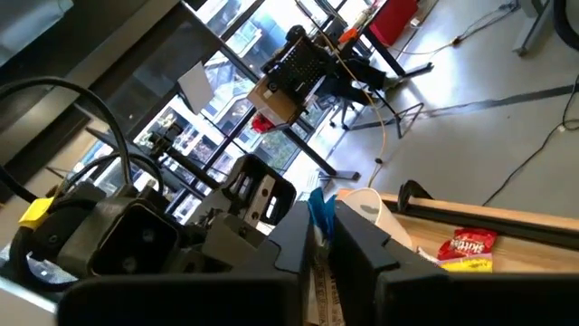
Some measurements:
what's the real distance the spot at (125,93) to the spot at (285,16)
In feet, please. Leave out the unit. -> 6.9
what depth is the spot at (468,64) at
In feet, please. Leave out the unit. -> 8.0
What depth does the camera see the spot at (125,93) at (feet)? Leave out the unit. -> 10.4
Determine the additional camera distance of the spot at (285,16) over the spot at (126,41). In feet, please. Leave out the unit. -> 2.0
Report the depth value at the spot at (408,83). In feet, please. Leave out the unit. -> 9.9
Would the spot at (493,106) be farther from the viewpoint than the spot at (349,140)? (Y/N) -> N
